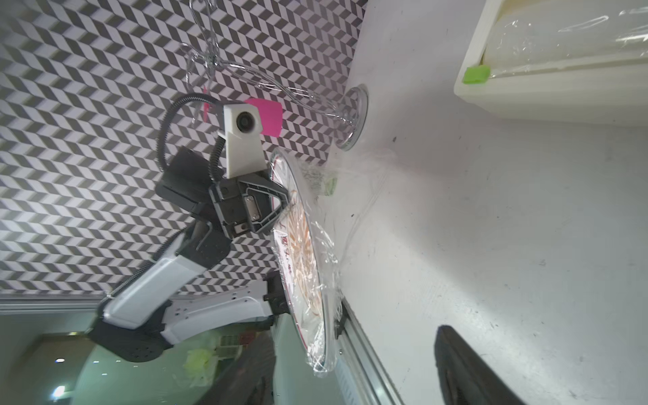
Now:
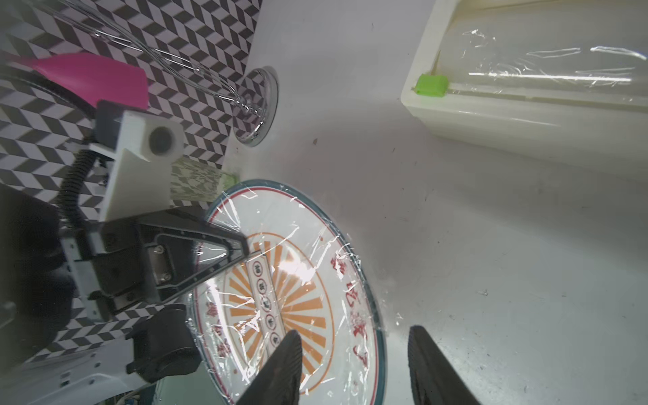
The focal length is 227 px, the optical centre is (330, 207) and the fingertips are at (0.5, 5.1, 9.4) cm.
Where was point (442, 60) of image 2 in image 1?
[488, 52]
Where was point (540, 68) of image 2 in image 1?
[571, 41]
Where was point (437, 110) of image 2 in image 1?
[483, 94]
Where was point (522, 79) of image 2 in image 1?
[554, 53]
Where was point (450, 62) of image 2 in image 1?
[492, 52]
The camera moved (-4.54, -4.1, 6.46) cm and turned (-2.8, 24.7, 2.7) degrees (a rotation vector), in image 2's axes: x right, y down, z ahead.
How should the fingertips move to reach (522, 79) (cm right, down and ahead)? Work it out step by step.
Match in image 1: (554, 53)
Lens distortion: small
Without the rotation = (554, 53) rotated by (2.8, -24.7, -2.7) degrees = (410, 70)
Parallax in x = 410 - 522 = -112 px
Pixels from centre = 410 - 330 = 80 px
Depth = (focal length · move right - pixels from centre · move ahead) / parallax = (227 · (-4.54) - 80 · 6.46) / (-112) = (-1030.58 - 516.8) / (-112) = -1547.38 / (-112) = 13.8 cm
Right of the camera ≈ 11.7 cm
Down from the camera ≈ -7.3 cm
From the fingertips = (right, down, depth) - fingertips = (11.7, -7.3, 13.8) - (0.5, 5.1, 9.4) = (11.2, -12.4, 4.4) cm
Would closing now pinch that exact spot? no
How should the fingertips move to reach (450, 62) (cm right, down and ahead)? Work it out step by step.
Match in image 1: (492, 52)
Lens distortion: small
Without the rotation = (492, 52) rotated by (2.8, -24.7, -2.7) degrees = (370, 59)
Parallax in x = 370 - 450 = -80 px
Pixels from centre = 370 - 330 = 40 px
Depth = (focal length · move right - pixels from centre · move ahead) / parallax = (227 · (-4.54) - 40 · 6.46) / (-80) = (-1030.58 - 258.4) / (-80) = -1288.98 / (-80) = 16.1 cm
Right of the camera ≈ 8.5 cm
Down from the camera ≈ -9.6 cm
From the fingertips = (right, down, depth) - fingertips = (8.5, -9.6, 16.1) - (0.5, 5.1, 9.4) = (8.0, -14.7, 6.7) cm
Would closing now pinch that exact spot? no
